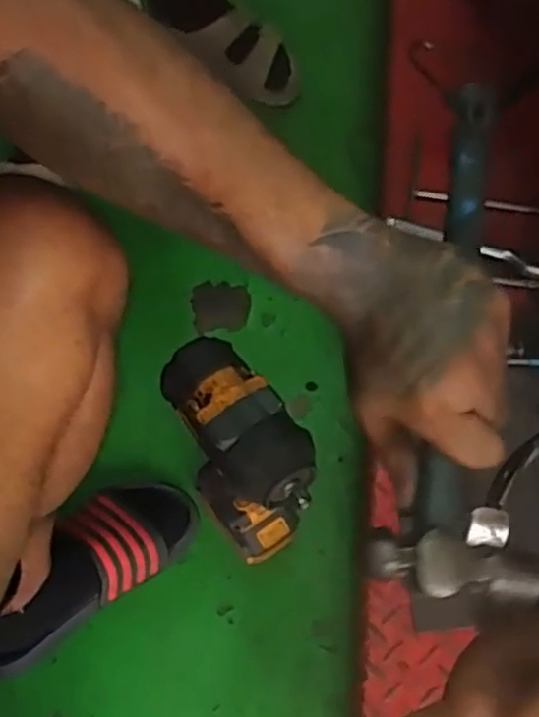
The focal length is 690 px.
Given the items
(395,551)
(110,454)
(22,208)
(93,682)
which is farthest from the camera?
(110,454)

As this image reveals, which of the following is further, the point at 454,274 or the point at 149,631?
the point at 149,631

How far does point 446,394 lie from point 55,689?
586 mm

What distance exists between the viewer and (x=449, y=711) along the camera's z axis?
328 mm

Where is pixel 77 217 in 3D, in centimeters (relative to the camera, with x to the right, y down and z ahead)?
(-11.7, -8.3, 44.1)

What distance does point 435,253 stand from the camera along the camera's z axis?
0.371 metres

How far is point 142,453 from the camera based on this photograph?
2.660 ft

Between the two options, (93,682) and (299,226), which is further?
(93,682)

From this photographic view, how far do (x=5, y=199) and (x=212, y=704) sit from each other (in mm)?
537

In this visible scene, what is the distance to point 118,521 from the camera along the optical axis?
29.17 inches

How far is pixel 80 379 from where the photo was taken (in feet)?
1.534

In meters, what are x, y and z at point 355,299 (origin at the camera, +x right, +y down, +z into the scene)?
(0.045, -0.030, 0.373)

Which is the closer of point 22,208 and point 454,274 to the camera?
point 454,274

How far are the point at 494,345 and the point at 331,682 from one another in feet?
1.628

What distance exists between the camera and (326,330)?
90.3 centimetres

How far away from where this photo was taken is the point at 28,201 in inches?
16.87

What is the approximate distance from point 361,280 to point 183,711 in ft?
1.773

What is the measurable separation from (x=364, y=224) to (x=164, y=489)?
20.02 inches

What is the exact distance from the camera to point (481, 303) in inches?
14.04

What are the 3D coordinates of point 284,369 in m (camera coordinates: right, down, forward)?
(0.020, 0.017, 0.907)

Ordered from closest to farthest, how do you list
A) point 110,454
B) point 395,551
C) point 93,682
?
point 395,551
point 93,682
point 110,454

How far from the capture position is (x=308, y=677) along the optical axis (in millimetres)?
703

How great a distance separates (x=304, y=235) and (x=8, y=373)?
20.7 cm
